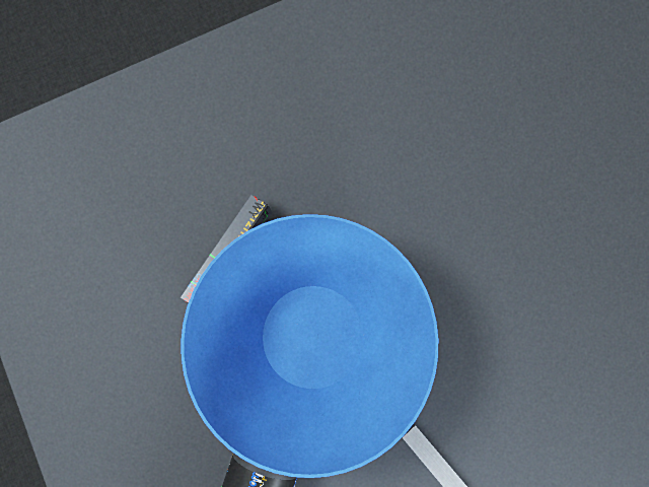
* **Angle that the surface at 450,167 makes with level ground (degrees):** 0
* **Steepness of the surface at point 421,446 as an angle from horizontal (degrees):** 0
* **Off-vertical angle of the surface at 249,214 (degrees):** 90
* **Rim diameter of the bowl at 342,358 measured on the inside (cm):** 21.0
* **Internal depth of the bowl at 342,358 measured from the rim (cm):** 10.7
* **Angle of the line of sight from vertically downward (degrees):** 10
